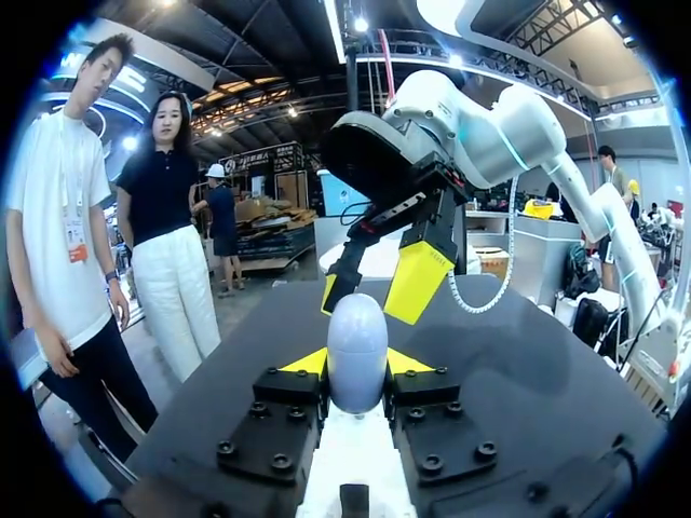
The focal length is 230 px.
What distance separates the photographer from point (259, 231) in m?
2.728

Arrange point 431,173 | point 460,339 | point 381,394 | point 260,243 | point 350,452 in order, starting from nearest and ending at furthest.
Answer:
1. point 381,394
2. point 431,173
3. point 350,452
4. point 460,339
5. point 260,243

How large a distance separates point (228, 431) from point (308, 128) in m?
6.667

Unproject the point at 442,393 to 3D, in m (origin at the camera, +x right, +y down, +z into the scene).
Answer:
(0.031, 0.047, 0.068)

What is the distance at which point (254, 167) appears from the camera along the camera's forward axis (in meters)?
4.892

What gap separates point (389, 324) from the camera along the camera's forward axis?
41.5cm

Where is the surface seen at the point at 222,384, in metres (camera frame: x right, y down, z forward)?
(-0.186, 0.169, 0.246)

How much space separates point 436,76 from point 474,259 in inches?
38.78

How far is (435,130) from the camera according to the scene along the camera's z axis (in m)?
0.198

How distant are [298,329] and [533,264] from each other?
6.598 ft

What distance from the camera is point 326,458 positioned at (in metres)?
0.151

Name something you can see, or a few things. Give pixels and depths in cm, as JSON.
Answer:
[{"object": "case", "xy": [356, 336], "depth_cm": 8.2}]

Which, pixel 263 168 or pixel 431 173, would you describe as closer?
pixel 431 173

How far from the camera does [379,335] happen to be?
0.280 feet

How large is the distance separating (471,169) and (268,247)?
9.204ft

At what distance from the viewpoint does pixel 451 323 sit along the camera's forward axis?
39.6 cm

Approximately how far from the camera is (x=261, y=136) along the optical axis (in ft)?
17.588

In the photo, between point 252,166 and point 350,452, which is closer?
point 350,452
